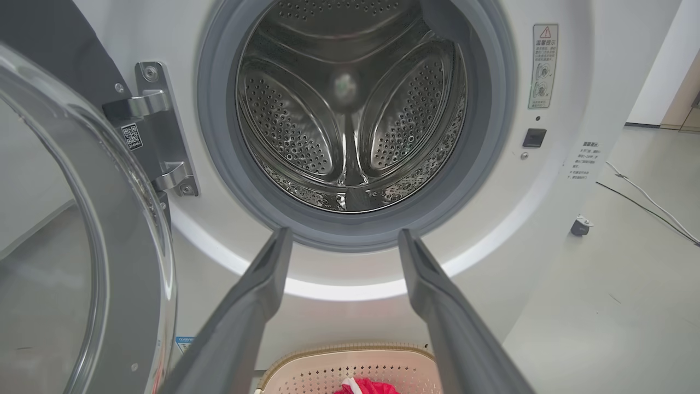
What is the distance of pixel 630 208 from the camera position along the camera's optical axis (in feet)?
4.143

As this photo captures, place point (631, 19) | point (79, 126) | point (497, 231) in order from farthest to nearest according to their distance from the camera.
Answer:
point (497, 231) → point (631, 19) → point (79, 126)

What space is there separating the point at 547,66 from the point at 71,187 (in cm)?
40.6

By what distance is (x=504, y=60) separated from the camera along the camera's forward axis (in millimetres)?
256

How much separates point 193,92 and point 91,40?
0.095 meters

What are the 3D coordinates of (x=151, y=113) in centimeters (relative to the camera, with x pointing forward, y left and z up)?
(23.8, 18.4, 9.0)

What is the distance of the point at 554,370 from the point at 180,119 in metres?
0.898

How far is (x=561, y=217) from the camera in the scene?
0.325 m

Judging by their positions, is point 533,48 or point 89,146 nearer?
point 89,146

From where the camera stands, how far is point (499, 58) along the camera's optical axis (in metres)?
0.252

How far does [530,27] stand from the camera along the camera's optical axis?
240 mm

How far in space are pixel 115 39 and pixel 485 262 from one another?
0.479m

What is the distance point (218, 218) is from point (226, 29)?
209 millimetres

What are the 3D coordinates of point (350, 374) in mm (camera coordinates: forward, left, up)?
(432, 3, -264)

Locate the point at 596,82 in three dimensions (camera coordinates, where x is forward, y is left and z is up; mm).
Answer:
(254, -243, 129)

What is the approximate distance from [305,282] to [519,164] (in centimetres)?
31.7

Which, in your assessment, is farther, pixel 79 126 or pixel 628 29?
pixel 628 29

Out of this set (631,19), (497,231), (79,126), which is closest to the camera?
(79,126)

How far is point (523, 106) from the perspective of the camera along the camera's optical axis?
27.8 centimetres

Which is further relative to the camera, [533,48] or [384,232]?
[384,232]

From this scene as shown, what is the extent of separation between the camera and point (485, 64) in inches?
10.30

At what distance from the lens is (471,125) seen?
0.315 meters

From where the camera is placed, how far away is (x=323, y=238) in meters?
0.355
